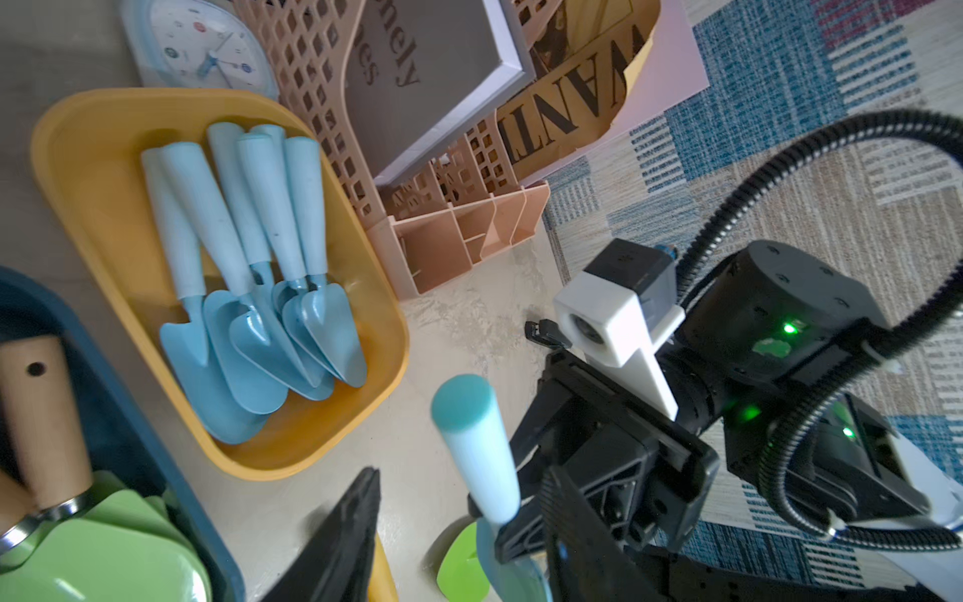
Aligning the TCP with the yellow tray near column 94, row 172 requires a shift to the left.
Along the tool axis, the yellow tray near column 94, row 172 sits beyond the tool tip by 15.6 centimetres.
Viewed through the wrist-mounted camera, the yellow tray near column 94, row 172 is displaced vertically from the gripper's boresight by 5.6 centimetres up.
